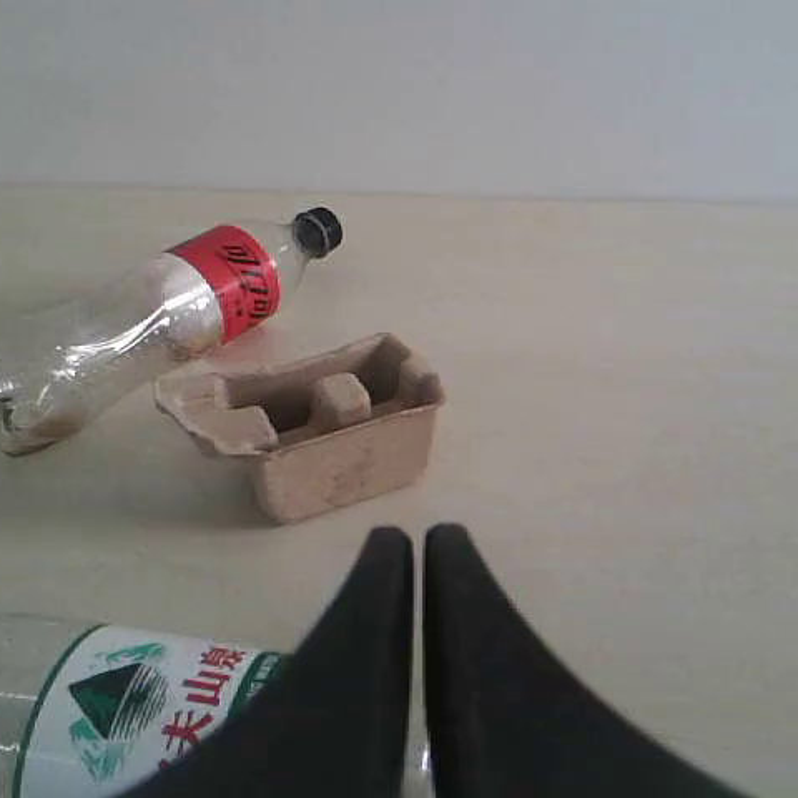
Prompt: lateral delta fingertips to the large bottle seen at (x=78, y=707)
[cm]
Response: 10 centimeters left

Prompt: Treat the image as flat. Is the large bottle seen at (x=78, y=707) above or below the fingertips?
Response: below

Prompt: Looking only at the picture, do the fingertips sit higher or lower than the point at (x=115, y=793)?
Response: higher

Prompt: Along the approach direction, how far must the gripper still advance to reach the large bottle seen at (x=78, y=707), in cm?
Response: 8 centimeters

